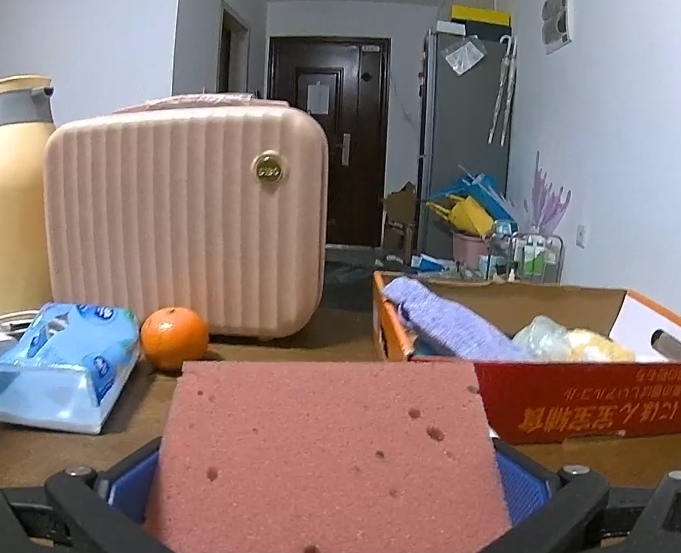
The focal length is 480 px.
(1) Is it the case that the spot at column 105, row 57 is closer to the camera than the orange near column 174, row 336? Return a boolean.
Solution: false
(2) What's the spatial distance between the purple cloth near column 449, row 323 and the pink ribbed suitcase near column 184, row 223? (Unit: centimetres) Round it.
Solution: around 27 centimetres
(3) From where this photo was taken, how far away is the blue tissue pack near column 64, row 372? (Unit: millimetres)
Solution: around 299 millimetres
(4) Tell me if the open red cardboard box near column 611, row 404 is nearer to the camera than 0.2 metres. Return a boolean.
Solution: false
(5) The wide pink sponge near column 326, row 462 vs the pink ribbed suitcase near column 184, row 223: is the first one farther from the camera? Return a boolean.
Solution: false
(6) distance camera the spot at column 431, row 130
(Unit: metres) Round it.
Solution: around 2.93 metres
